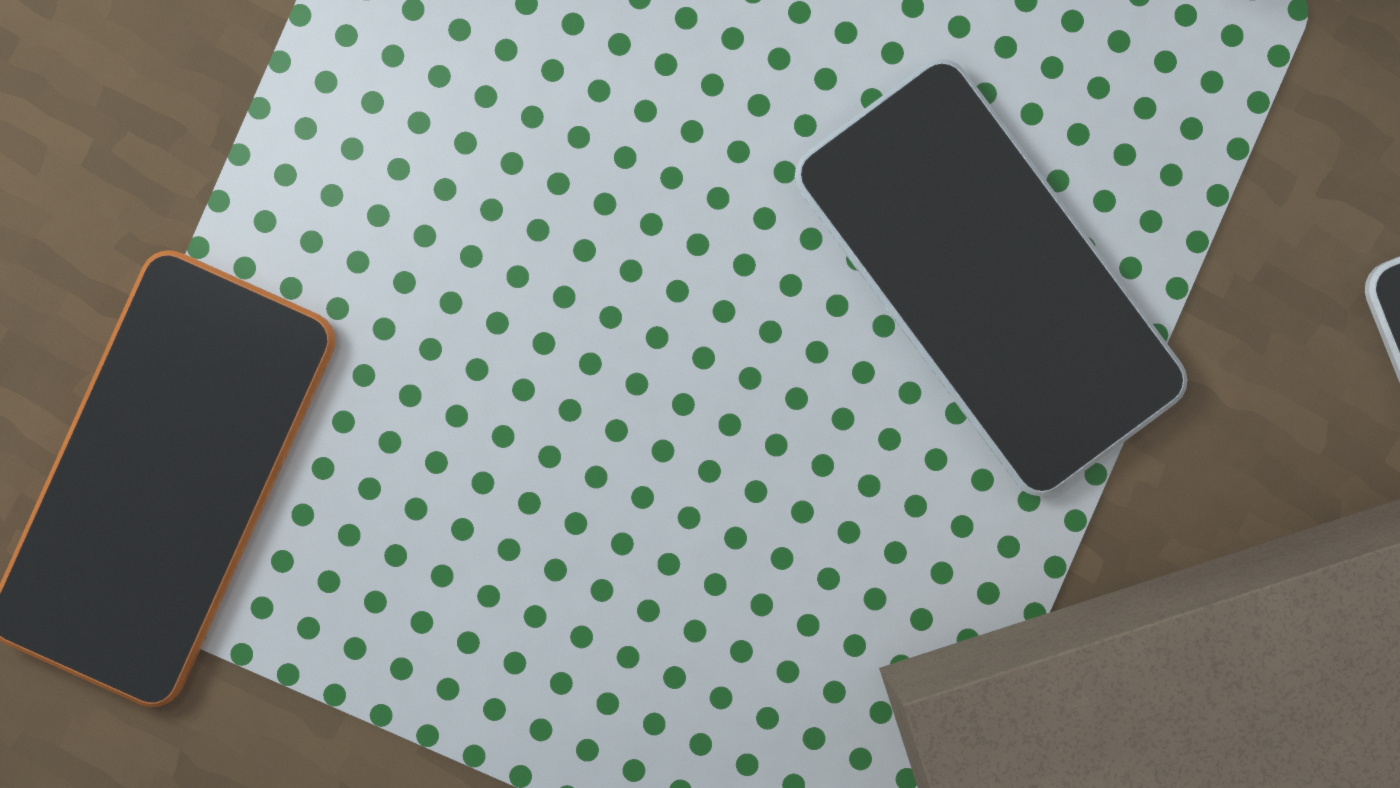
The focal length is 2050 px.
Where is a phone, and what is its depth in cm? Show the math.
Pixel: (162, 478)
Endpoints: (73, 674), (249, 283)
Apparent size = sqrt((249 - 73)**2 + (674 - 283)**2) = 429 px
Actual size ~ 15.7 cm
Distance = focal length * actual size / apparent size = 2050 * 15.7 / 429 = 75.0 cm
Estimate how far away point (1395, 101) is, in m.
0.760
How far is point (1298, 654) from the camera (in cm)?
66.8
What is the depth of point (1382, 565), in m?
0.668
